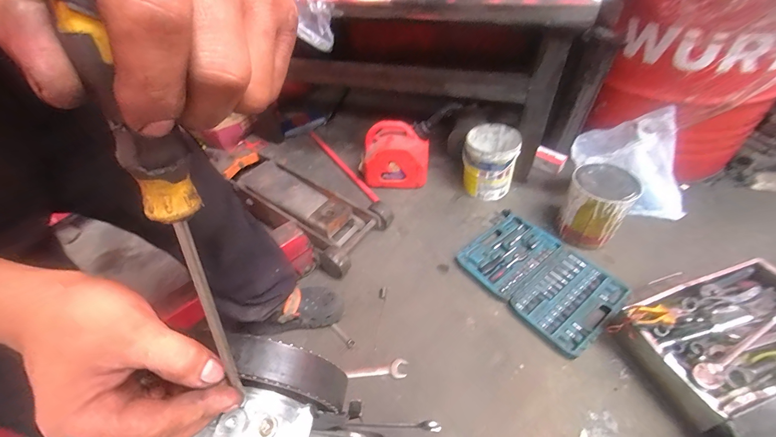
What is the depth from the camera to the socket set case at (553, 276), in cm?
96.9
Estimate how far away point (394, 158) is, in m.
1.161
